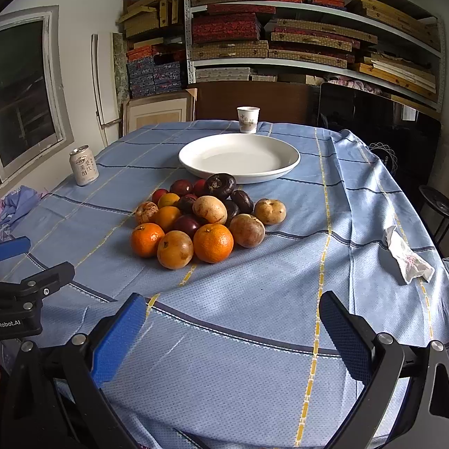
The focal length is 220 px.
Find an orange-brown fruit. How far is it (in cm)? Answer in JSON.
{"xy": [214, 242], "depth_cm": 23.2}
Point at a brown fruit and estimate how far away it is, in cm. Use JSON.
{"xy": [175, 251], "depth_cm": 22.6}
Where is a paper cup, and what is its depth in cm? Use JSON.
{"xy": [249, 114], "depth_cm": 59.5}
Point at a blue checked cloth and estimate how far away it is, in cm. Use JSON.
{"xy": [214, 371], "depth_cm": 14.9}
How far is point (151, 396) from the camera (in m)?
0.124
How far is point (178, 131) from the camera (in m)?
0.692
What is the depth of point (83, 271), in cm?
22.8
